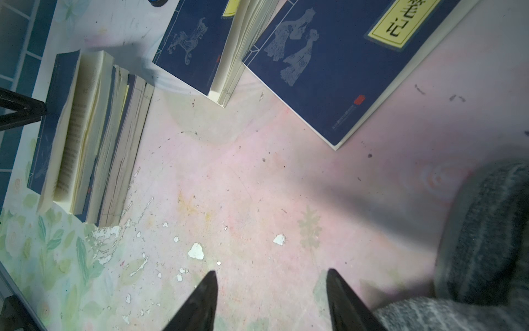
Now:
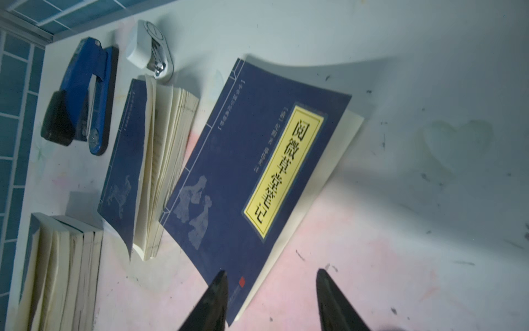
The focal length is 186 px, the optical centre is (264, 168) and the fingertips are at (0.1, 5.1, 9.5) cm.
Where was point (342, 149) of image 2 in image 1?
out of view
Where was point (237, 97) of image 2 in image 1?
out of view
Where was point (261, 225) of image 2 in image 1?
[396, 38]
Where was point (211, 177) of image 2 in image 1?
[321, 10]
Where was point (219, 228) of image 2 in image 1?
[327, 60]
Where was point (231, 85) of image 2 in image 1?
out of view
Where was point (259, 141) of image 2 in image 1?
out of view
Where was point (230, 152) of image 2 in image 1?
out of view
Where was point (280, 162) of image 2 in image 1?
out of view
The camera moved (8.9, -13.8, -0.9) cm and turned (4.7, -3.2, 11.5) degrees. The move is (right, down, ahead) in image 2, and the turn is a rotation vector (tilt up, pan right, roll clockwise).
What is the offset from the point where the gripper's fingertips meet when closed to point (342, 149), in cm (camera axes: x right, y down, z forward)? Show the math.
Match in image 1: out of view, so can't triangulate
Depth by eye ≈ 14.7 cm
Right of the camera = (x - centre x) × depth / focal length = (342 - 264) × 14.7 / 186 = 6.2 cm
Down from the camera = (y - centre y) × depth / focal length = (149 - 168) × 14.7 / 186 = -1.5 cm
Offset = (right, down, depth) - fingertips = (6.2, -1.5, 14.7) - (0.1, 5.1, 9.5) = (6.1, -6.6, 5.2) cm
Between the fingers? no
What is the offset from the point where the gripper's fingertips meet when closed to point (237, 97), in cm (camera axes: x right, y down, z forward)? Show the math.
Match in image 1: out of view, so can't triangulate
Depth by eye ≈ 18.1 cm
Right of the camera ≈ -2.6 cm
Down from the camera ≈ -6.5 cm
Offset = (right, down, depth) - fingertips = (-2.6, -6.5, 18.1) - (0.1, 5.1, 9.5) = (-2.7, -11.6, 8.6) cm
Between the fingers? no
